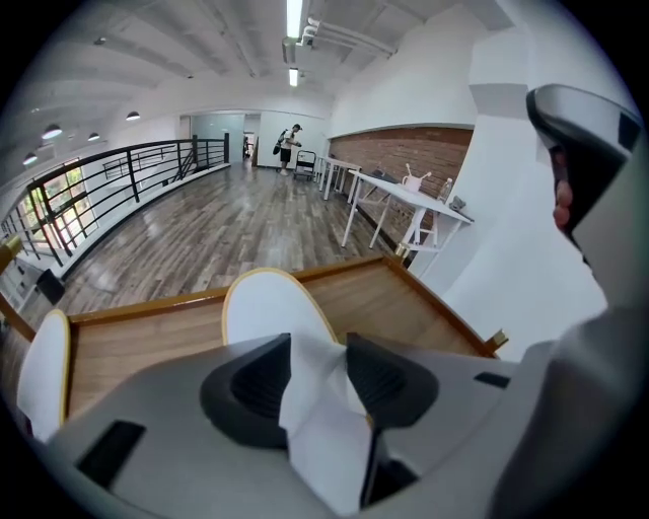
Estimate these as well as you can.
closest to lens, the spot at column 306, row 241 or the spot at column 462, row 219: the spot at column 462, row 219
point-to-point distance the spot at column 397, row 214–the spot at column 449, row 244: 3 ft
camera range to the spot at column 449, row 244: 3 ft
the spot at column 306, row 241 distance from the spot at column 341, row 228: 2 ft
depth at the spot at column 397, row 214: 5 ft
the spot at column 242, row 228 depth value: 5 ft
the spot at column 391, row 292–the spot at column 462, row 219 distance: 3 ft
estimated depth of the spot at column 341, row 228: 6 ft
